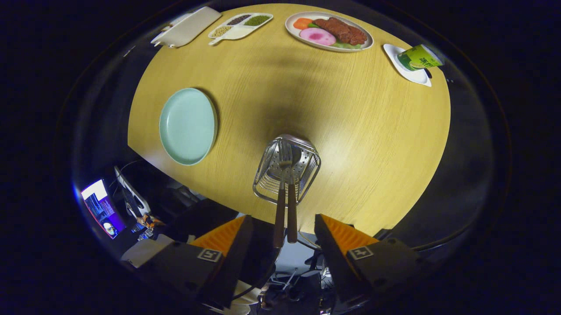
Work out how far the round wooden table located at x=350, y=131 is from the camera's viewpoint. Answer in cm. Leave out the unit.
25.0
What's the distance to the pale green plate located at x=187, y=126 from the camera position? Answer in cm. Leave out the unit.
28.8
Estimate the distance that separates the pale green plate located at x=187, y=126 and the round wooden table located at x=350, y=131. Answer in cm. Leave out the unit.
37.1
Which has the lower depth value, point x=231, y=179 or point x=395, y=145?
point x=395, y=145
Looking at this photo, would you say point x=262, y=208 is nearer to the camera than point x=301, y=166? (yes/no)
No
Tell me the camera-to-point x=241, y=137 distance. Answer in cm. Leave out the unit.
28.6
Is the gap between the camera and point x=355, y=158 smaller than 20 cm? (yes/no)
No
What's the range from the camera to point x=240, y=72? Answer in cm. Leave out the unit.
23.7
